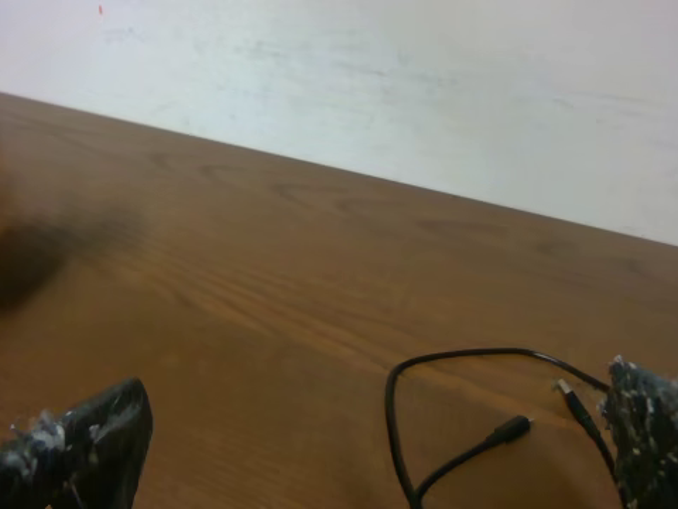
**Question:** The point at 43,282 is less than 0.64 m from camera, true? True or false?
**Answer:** True

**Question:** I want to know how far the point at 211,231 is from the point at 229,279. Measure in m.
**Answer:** ~0.094 m

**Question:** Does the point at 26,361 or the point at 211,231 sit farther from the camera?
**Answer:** The point at 211,231

